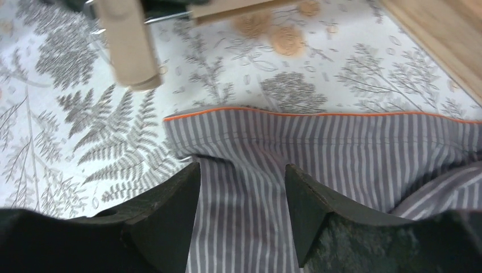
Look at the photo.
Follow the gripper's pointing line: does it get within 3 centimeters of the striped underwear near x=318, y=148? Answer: no
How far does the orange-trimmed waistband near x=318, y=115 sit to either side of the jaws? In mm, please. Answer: 65 to the right
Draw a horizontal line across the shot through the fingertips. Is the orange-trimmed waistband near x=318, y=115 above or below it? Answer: above
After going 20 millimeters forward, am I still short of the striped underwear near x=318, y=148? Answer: yes
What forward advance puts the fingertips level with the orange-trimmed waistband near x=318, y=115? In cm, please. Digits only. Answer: 7.0
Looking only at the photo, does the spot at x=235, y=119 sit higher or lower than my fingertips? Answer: higher
